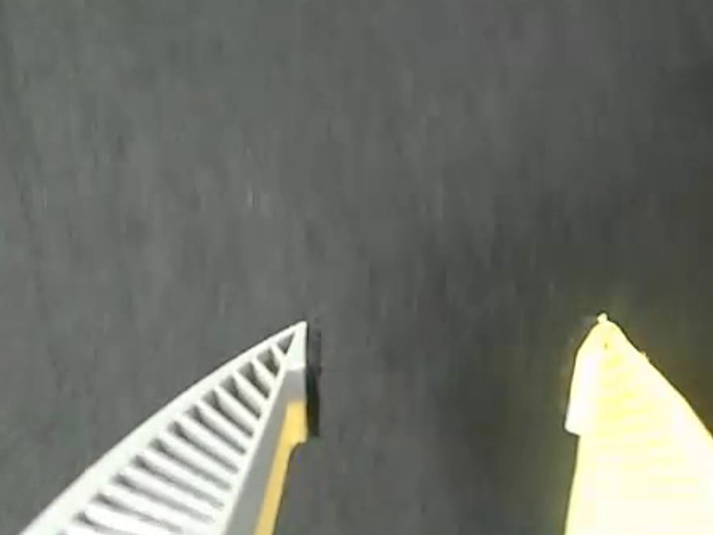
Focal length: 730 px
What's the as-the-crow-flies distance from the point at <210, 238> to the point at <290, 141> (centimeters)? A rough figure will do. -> approx. 3 centimeters
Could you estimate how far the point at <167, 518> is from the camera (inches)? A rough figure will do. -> approx. 3 inches
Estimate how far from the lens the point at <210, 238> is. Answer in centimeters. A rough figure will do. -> approx. 17 centimeters
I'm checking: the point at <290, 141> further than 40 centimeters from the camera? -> no
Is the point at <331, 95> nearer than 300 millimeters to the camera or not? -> yes
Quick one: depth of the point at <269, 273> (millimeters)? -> approx. 161 millimeters
